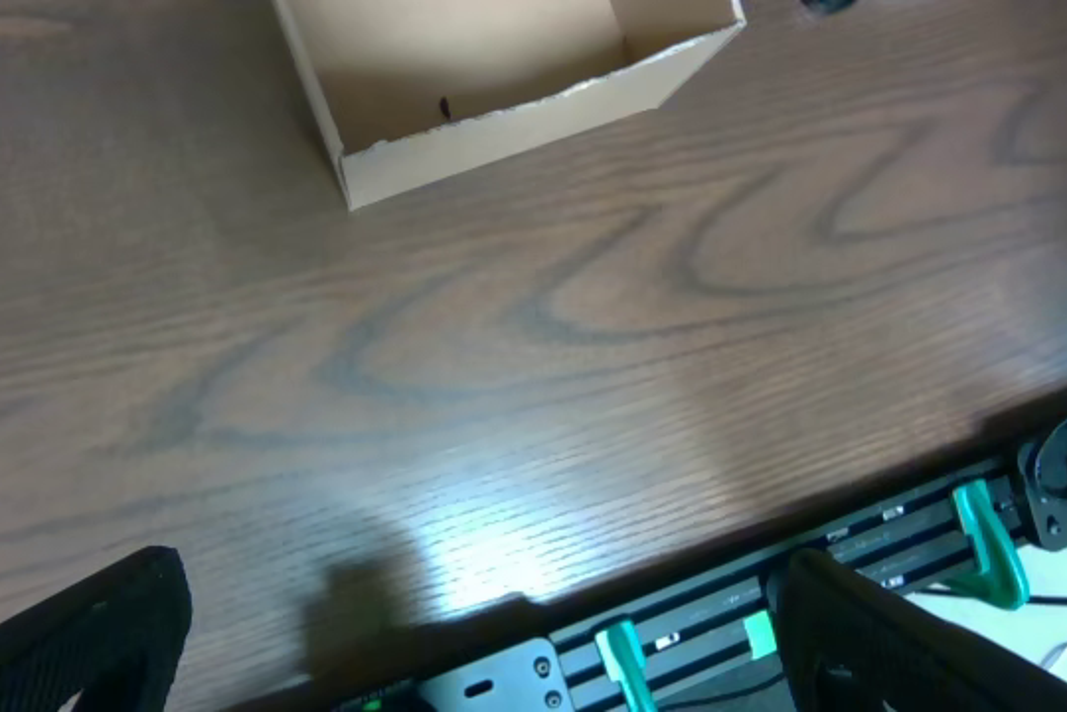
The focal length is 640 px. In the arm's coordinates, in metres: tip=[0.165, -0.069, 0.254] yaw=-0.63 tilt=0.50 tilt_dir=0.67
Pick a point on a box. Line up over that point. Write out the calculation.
Box: at (453, 82)
Spot straight below the gripper: (404, 431)
Error right in the image ~ 0.025 m
Error up in the image ~ 0.196 m
Image right, in the arm's axes = (cos(yaw), sin(yaw)) = (cos(-0.63), sin(-0.63)) = (0.808, -0.589)
Image up, in the arm's axes = (-sin(yaw), cos(yaw)) = (0.589, 0.808)
Move = error right * image right + error up * image up = 0.025 * (0.808, -0.589) + 0.196 * (0.589, 0.808) = (0.136, 0.144) m
Target = tip + move = (0.165, -0.069) + (0.136, 0.144) = (0.301, 0.075) m
Distance to move = sqrt(0.136**2 + 0.144**2) = 0.198 m
Lined up before the move (within 0.02 m)? 0.198 >= 0.02, so no
